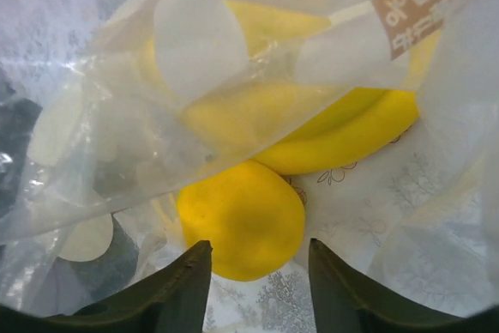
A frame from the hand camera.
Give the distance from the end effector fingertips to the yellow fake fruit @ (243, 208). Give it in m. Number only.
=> 0.022
